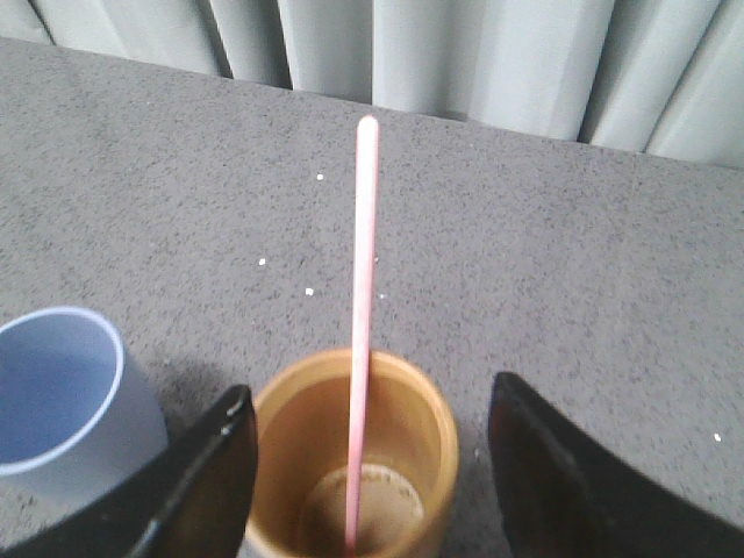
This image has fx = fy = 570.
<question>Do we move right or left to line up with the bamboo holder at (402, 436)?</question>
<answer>Right.</answer>
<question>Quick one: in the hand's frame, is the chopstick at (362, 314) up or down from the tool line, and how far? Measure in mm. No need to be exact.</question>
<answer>22 mm down.</answer>
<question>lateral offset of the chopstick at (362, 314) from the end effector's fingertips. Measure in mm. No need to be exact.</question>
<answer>6 mm left.</answer>
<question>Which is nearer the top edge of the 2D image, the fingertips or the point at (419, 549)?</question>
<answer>The fingertips.</answer>
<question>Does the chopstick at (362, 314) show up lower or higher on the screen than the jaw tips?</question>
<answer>Higher.</answer>
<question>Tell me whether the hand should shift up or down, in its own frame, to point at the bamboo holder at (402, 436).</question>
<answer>Down.</answer>
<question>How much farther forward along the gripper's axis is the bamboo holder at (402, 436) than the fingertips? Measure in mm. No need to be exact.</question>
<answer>124 mm.</answer>
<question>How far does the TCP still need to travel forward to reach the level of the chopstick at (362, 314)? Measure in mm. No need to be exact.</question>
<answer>97 mm.</answer>
